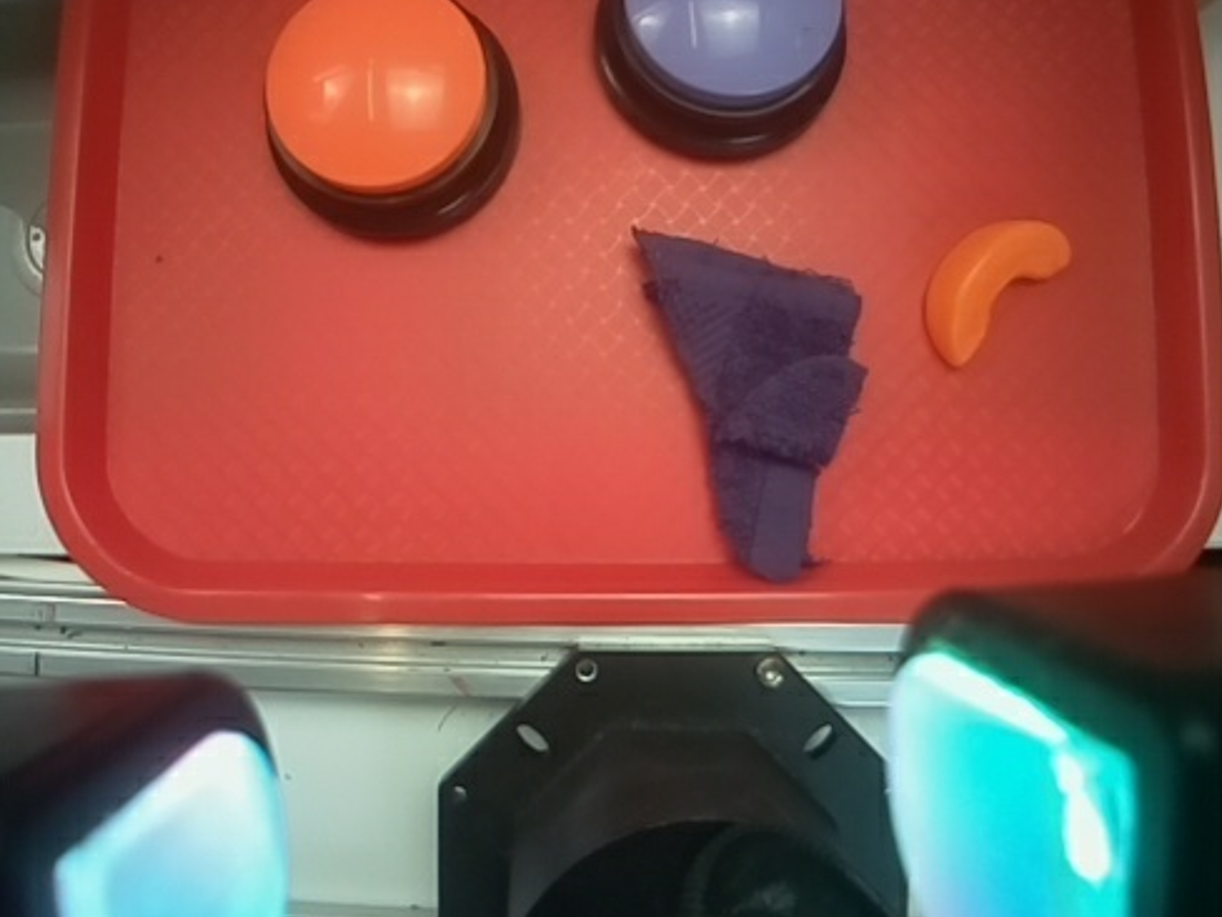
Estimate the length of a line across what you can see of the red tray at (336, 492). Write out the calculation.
Physical size ≈ 42.6 cm
Opposite edges: (51, 219), (1215, 219)
Size in the image = 1215 - 51 = 1164 px
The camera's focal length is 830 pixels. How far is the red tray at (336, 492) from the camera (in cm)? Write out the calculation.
Depth = focal length · physical size / size in the image = 830 · 42.6 / 1164 = 30.4 cm
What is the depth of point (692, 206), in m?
0.298
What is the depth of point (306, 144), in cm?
25.9
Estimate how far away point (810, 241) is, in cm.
29.8
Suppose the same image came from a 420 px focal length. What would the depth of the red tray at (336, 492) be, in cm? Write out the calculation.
Depth = focal length · physical size / size in the image = 420 · 42.6 / 1164 = 15.4 cm
